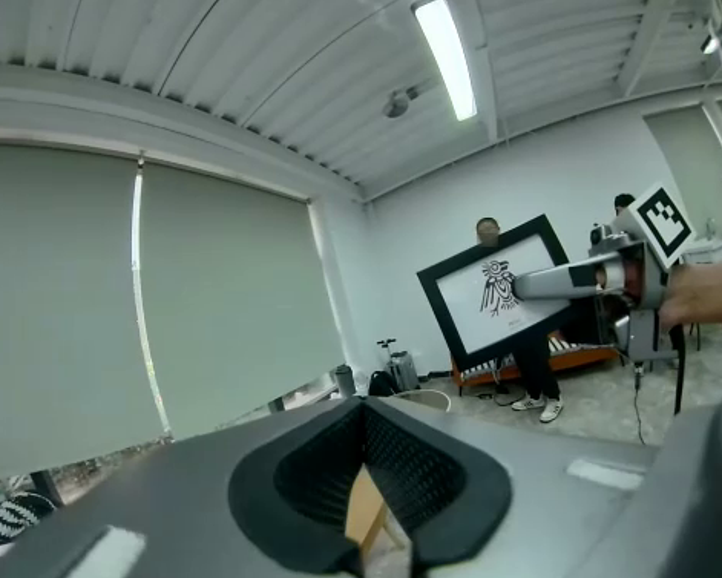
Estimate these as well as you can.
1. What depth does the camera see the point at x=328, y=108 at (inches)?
68.7 inches
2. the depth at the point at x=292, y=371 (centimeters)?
186.3 centimeters
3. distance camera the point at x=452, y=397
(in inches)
89.6 inches
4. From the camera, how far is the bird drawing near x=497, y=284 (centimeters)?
21.5 centimeters
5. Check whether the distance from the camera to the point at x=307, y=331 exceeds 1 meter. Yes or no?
yes
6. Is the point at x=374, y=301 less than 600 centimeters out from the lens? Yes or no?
yes
